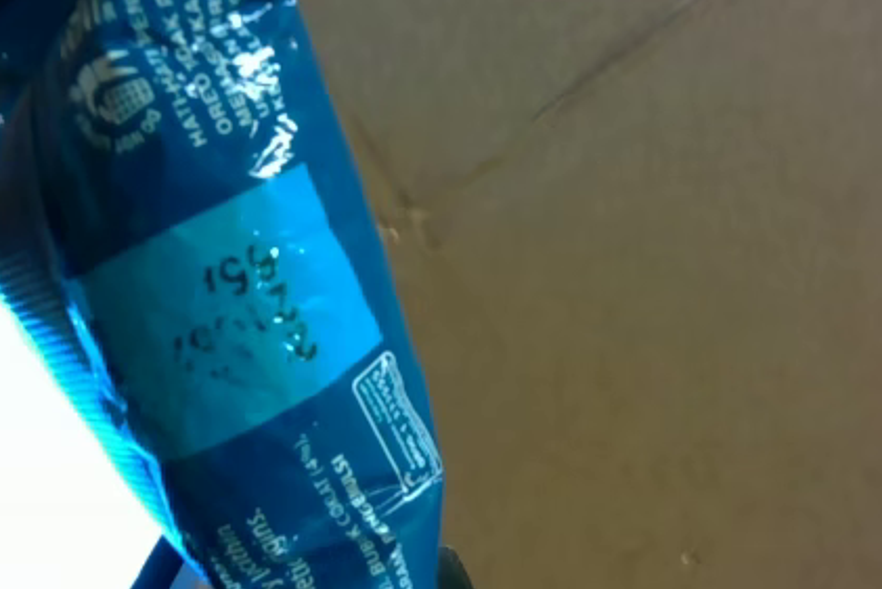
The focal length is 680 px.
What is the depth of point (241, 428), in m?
0.064
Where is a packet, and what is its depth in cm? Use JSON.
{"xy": [147, 177], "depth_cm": 5.8}
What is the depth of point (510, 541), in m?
0.291
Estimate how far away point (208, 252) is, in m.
0.060
